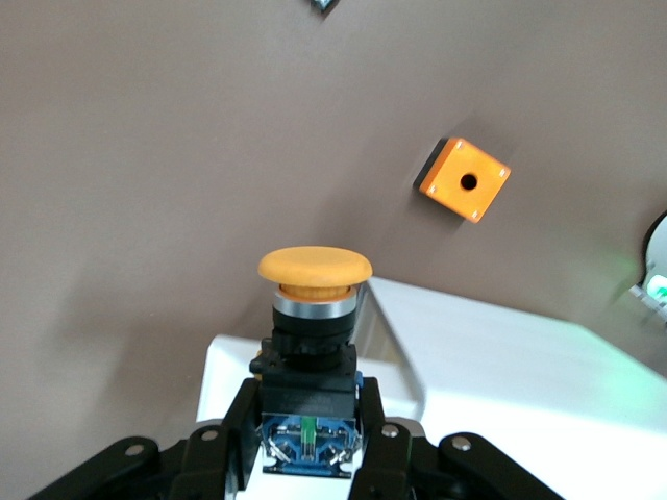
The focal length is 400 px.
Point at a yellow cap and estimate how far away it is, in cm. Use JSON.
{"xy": [312, 265], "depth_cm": 13.9}
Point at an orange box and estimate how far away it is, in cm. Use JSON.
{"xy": [465, 180], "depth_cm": 48.4}
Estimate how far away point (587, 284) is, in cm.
60.7
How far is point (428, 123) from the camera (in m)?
0.514
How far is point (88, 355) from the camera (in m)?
0.569
